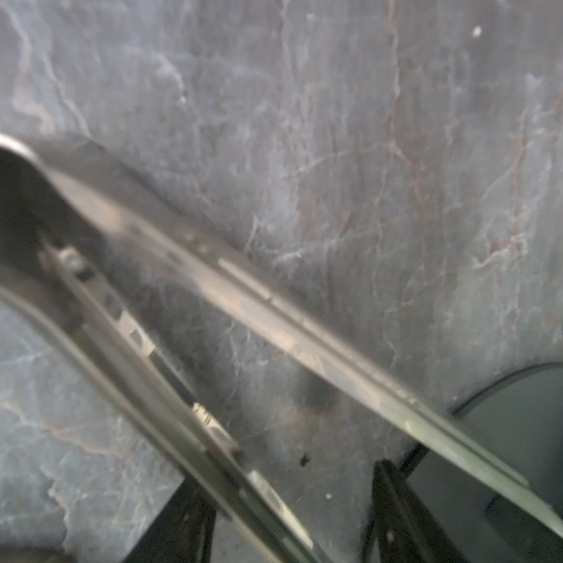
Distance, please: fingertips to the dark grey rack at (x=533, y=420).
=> Roughly 4 inches
